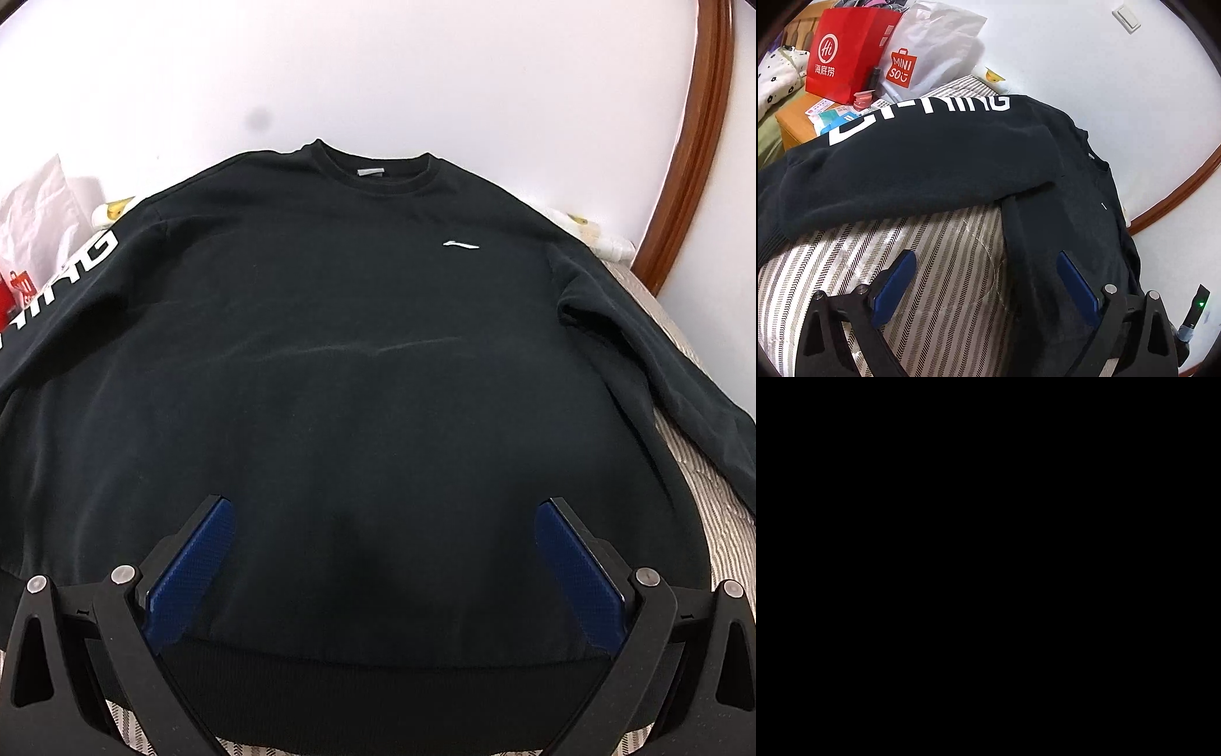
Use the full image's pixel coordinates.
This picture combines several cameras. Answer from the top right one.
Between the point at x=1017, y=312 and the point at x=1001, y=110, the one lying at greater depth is the point at x=1001, y=110.
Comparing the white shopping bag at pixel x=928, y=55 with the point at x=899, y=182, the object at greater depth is the white shopping bag at pixel x=928, y=55.
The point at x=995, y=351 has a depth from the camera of 10.4 centimeters.
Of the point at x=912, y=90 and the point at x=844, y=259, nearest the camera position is the point at x=844, y=259.
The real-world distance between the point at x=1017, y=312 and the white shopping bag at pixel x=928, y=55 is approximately 49.2 centimeters.
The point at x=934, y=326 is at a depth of 9.3 centimeters.
